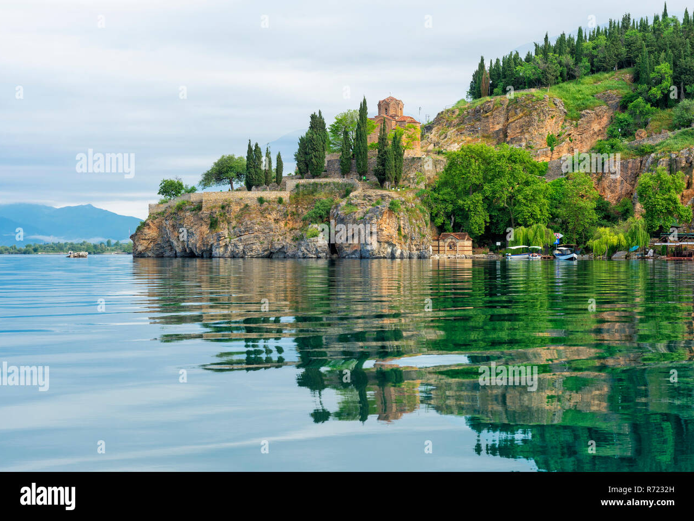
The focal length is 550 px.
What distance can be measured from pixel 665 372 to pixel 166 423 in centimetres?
675

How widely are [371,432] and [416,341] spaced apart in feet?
16.8

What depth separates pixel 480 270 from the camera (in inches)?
1664

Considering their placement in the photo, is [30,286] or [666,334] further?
[30,286]

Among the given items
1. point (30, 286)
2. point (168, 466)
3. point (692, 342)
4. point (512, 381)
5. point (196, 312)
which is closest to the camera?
point (168, 466)

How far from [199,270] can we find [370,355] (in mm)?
35969

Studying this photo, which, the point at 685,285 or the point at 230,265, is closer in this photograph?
the point at 685,285

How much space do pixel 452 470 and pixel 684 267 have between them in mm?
50526

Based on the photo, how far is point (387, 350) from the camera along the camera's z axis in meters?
9.48

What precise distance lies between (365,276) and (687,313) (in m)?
20.8

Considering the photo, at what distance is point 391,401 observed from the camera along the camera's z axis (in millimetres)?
6453

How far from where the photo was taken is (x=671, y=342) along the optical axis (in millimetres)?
10044

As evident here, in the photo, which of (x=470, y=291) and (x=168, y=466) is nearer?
(x=168, y=466)

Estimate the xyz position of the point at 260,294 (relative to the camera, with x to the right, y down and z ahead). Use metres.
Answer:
(-3.34, 1.31, 21.28)

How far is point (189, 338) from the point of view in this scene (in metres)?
11.0

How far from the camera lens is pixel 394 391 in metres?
6.86

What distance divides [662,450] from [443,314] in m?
9.63

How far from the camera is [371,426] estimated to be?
5633 mm

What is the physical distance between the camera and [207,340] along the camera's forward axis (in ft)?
35.1

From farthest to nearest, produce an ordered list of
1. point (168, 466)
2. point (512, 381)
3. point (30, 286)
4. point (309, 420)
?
1. point (30, 286)
2. point (512, 381)
3. point (309, 420)
4. point (168, 466)

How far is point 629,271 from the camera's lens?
38427 mm

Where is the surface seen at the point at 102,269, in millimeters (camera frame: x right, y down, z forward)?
(-21777, 828, 48793)

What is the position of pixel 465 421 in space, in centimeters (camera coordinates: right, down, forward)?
(125, 170, 578)
